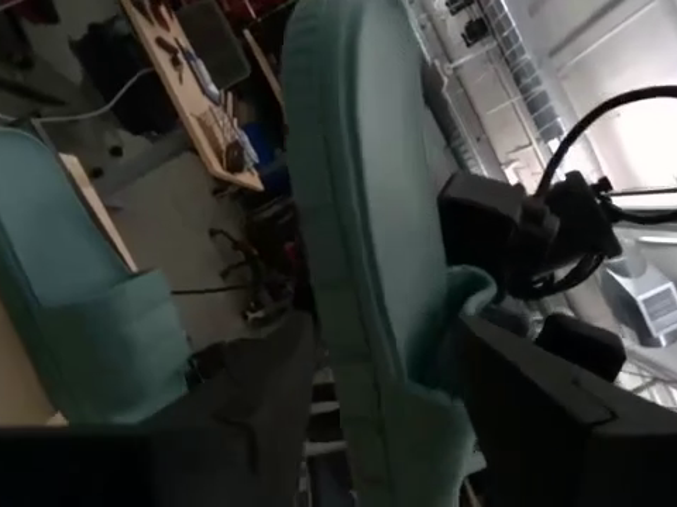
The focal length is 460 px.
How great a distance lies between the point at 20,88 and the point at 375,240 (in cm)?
268.4

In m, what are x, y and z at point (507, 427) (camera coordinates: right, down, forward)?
(0.029, 0.030, 0.079)

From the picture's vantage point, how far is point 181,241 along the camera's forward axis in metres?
3.062

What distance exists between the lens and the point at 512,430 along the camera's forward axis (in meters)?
0.076

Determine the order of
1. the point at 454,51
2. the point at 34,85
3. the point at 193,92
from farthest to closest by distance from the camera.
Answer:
the point at 454,51 → the point at 34,85 → the point at 193,92

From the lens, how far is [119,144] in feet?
9.146

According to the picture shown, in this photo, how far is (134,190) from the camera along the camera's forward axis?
279.4 centimetres

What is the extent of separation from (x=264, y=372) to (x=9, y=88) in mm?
2655

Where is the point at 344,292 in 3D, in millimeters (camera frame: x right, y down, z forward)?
(2, 11, 133)

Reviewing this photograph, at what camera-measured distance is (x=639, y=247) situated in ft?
11.949

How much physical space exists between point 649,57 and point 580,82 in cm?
64.3

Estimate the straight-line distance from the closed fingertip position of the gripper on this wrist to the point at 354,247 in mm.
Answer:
31

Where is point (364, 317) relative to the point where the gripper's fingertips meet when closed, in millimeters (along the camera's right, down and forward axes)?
(-4, -2, 23)

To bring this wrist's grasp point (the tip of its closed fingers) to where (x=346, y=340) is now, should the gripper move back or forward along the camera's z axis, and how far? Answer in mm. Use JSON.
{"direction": "forward", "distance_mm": 26}

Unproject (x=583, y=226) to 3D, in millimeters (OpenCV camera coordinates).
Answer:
(154, -17, 286)

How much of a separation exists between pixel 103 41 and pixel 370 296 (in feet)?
8.304

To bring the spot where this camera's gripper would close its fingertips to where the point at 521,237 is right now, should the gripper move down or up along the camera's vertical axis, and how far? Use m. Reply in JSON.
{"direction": "up", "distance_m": 0.029}

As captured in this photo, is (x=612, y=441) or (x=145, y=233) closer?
(x=612, y=441)

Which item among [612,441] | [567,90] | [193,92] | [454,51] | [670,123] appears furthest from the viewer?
[454,51]

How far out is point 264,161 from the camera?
13.055 ft

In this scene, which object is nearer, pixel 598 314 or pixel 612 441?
pixel 612 441

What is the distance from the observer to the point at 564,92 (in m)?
3.410

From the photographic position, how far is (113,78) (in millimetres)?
2156

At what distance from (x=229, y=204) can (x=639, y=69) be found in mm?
3350

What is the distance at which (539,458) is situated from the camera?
6.9cm

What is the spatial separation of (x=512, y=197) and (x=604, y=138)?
142.54 inches

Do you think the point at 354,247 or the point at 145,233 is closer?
the point at 354,247
